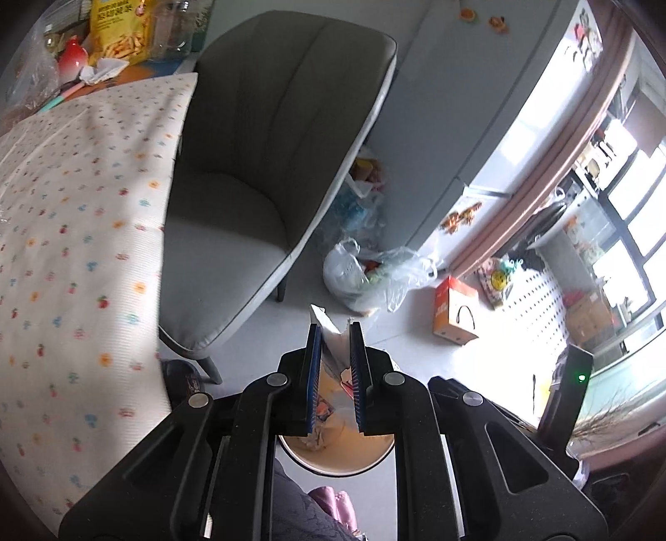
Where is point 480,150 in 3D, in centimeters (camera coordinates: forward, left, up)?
(61.5, -44.1, 34.8)

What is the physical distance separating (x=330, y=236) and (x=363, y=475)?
91.4 centimetres

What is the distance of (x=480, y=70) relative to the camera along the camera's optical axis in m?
0.50

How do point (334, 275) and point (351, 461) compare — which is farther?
point (334, 275)

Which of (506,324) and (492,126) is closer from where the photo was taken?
(492,126)

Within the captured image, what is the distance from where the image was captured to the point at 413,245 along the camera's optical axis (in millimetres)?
947

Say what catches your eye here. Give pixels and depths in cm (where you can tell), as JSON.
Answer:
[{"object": "dotted cloth", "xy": [83, 207]}, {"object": "torn wrapper", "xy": [333, 337], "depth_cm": 12.2}, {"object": "bin", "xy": [383, 451], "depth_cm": 37.4}]

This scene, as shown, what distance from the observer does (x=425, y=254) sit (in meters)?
1.00

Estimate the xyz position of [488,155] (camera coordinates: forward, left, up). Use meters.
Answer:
(0.597, -0.457, 0.327)

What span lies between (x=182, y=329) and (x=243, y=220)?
27.4 cm

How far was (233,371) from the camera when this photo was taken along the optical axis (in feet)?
2.42

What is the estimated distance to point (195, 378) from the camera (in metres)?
0.65

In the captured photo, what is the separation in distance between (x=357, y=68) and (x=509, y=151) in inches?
22.51

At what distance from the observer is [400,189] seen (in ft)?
3.13

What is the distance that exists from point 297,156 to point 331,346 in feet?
1.54

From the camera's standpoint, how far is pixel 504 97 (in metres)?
0.48

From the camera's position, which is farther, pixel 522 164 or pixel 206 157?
pixel 522 164

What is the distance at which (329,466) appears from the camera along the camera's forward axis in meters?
0.37
